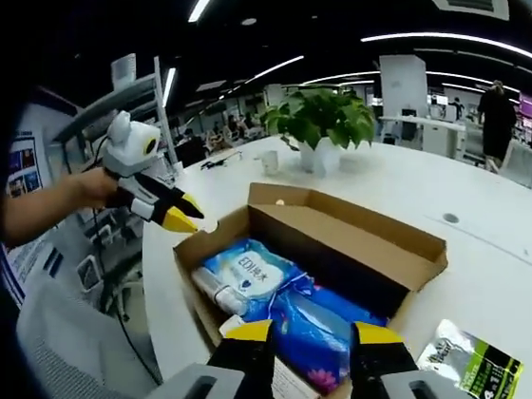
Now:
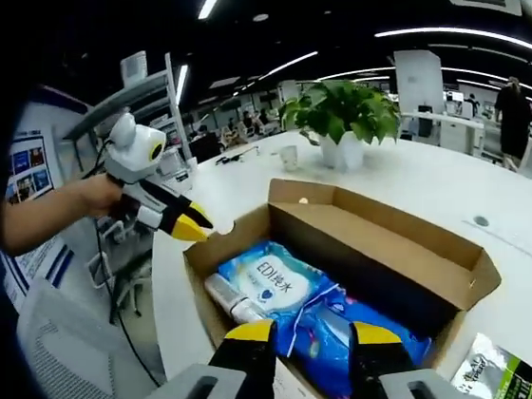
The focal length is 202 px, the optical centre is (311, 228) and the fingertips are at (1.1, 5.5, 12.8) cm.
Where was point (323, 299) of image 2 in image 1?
[293, 285]
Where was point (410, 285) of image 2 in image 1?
[371, 273]
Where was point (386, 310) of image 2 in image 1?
[348, 294]
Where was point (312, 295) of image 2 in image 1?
[283, 282]
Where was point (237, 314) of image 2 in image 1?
[221, 299]
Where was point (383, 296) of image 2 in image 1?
[346, 283]
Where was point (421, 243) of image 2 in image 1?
[386, 238]
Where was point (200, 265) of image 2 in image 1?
[188, 259]
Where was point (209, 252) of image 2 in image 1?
[196, 248]
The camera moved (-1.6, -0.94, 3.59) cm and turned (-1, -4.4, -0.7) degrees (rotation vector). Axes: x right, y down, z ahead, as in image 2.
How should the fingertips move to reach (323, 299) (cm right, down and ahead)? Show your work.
Match in image 1: (293, 285)
Lens distortion: too large to triangulate
Depth ≈ 19.0 cm
Right of the camera ≈ 1.2 cm
Down from the camera ≈ 7.0 cm
From the fingertips = (right, down, depth) - fingertips = (1.2, 7.0, 19.0) - (1.1, 5.5, 12.8) = (0.1, 1.5, 6.2) cm
Is that point where the fingertips would close? no
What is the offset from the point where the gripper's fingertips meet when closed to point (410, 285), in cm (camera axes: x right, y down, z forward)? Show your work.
Match in image 1: (371, 273)
Lens distortion: too large to triangulate
Depth ≈ 15.1 cm
Right of the camera ≈ 8.4 cm
Down from the camera ≈ 4.8 cm
From the fingertips = (right, down, depth) - fingertips = (8.4, 4.8, 15.1) - (1.1, 5.5, 12.8) = (7.3, -0.7, 2.3) cm
Is that point where the fingertips would close? no
